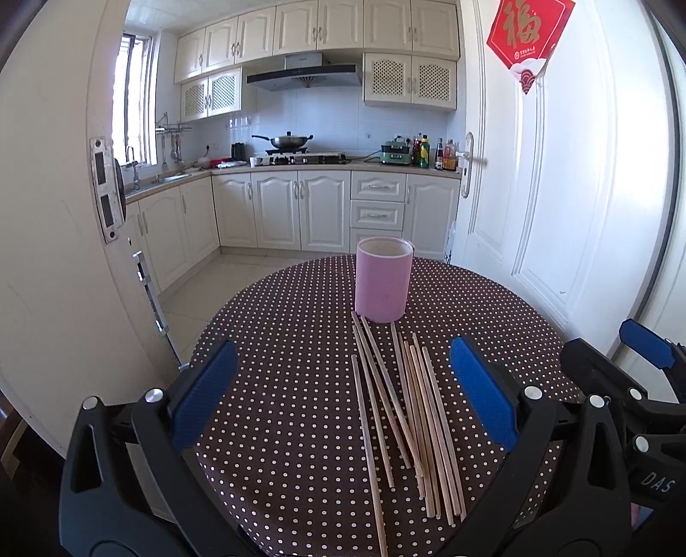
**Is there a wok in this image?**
yes

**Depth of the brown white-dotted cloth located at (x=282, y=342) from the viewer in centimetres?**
32.9

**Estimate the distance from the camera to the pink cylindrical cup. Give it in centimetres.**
34.0

